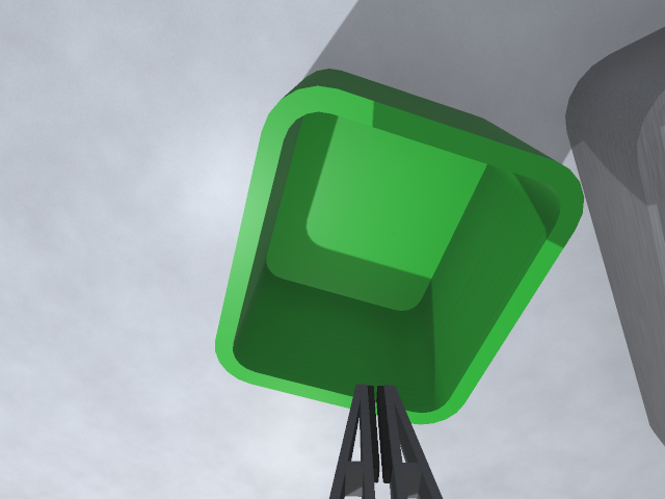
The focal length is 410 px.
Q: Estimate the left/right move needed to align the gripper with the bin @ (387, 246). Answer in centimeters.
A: Approximately 1.5 centimeters to the right.
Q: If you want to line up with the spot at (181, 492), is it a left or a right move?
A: left
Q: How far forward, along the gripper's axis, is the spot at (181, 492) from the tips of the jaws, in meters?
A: Roughly 0.121 meters ahead of the tips.
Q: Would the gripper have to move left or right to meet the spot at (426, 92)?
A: Right, judging by the image.
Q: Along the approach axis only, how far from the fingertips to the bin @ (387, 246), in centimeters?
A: 12.2 centimeters ahead.
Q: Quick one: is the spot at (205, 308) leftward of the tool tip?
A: yes
